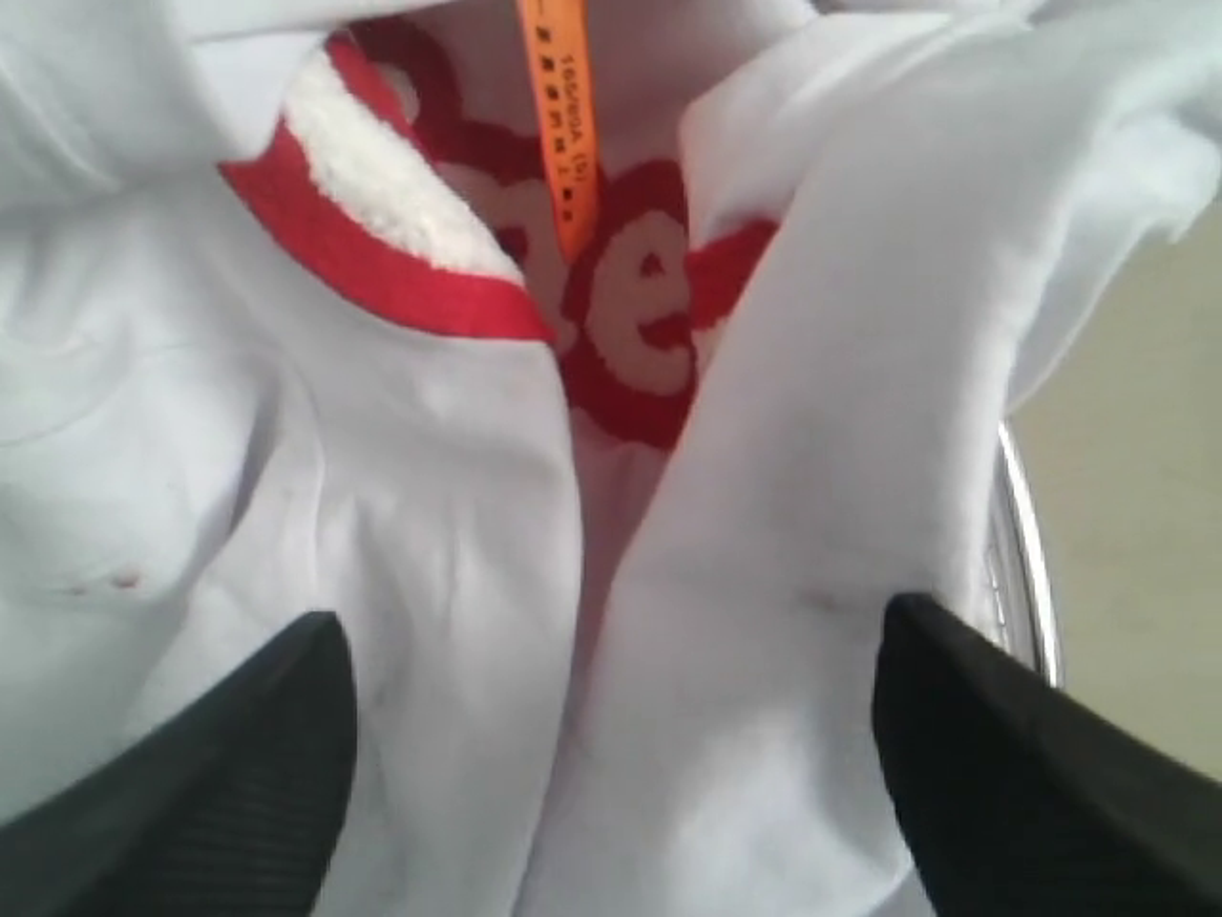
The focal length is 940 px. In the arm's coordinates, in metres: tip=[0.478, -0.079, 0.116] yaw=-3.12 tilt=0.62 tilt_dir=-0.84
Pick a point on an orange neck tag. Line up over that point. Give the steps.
Orange neck tag: at (569, 153)
Where the gripper would land: (671, 663)
Error right in the picture ≈ -0.025 m
Error up in the picture ≈ 0.085 m
Picture right, in the arm's axes = (cos(yaw), sin(yaw)) = (cos(-3.12), sin(-3.12)) = (-1.000, -0.022)
Picture up, in the arm's axes = (-sin(yaw), cos(yaw)) = (0.022, -1.000)
Move = error right * picture right + error up * picture up = -0.025 * (-1.000, -0.022) + 0.085 * (0.022, -1.000) = (0.027, -0.084) m
New position = tip + move = (0.478, -0.079) + (0.027, -0.084) = (0.505, -0.163) m
Length of the move = sqrt(0.027^2 + (-0.084)^2) = 0.088 m
Lined up before moving (within 0.02 m)? 0.088 >= 0.02, so no
